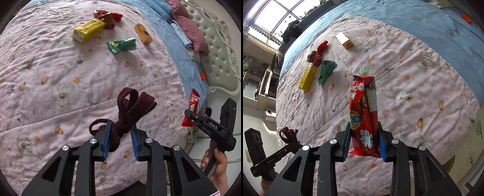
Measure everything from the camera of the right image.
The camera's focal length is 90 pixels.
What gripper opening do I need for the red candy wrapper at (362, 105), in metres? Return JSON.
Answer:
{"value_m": 0.032}
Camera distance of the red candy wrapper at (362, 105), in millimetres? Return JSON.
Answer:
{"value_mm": 96}
